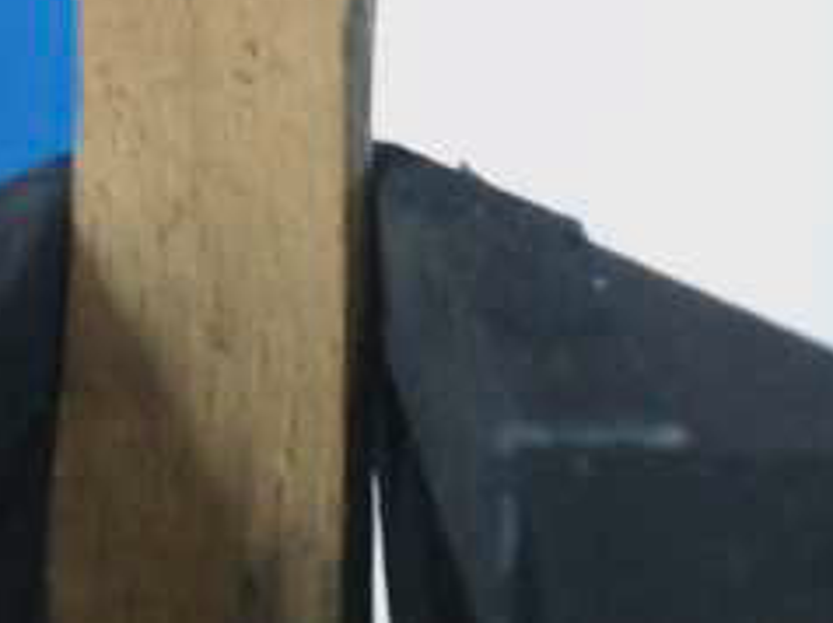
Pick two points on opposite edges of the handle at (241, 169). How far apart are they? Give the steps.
Actual size: about 1.7 cm
Opposite edges: (74, 169), (357, 170)
Size in pixels = sqrt((357 - 74)^2 + (170 - 169)^2) = 283 px
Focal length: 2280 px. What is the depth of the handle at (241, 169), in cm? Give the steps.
Distance from the camera = focal length * actual size / size in pixels = 2280 * 1.7 / 283 = 13.7 cm
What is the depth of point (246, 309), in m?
0.13
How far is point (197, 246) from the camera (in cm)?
13.4
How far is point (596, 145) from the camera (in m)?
0.33
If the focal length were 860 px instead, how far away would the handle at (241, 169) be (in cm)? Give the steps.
Distance from the camera = focal length * actual size / size in pixels = 860 * 1.7 / 283 = 5.2 cm
